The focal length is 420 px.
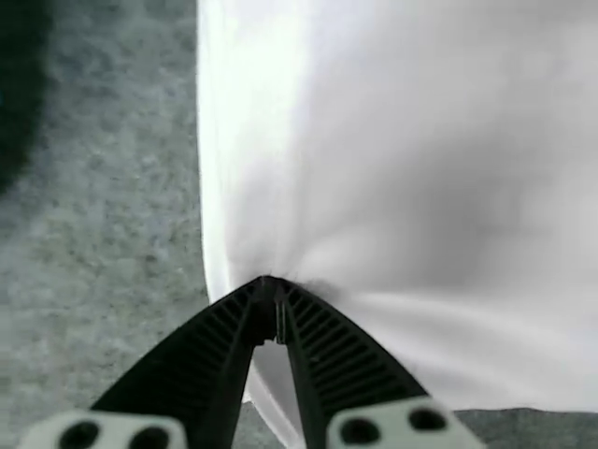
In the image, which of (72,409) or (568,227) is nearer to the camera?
(568,227)

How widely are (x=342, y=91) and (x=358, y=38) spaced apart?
11 mm

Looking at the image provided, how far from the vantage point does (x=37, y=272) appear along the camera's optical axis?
0.118m

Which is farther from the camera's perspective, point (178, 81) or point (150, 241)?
point (150, 241)

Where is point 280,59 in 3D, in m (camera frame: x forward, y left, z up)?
(0.093, 0.002, 0.035)

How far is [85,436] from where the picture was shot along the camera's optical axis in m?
0.072

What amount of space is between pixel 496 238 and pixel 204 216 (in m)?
0.079

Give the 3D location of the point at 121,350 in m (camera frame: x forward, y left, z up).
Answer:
(0.134, 0.053, -0.041)

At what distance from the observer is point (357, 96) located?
98mm

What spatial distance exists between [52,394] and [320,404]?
0.356 feet

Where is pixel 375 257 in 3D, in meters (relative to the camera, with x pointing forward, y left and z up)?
(0.117, -0.024, -0.011)

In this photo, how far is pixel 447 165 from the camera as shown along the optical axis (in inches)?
4.19

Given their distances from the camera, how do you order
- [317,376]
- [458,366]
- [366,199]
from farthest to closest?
[458,366], [366,199], [317,376]

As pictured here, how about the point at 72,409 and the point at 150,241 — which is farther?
the point at 72,409

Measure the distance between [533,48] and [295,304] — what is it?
81 millimetres

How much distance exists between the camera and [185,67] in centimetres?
9.1

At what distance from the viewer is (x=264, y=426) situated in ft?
0.500

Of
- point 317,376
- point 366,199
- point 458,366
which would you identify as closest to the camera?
point 317,376

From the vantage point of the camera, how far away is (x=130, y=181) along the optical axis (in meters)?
0.105

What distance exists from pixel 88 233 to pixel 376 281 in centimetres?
7.9

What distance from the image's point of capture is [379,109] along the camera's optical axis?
100 millimetres

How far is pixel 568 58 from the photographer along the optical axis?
95 millimetres

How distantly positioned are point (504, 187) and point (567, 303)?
0.150ft
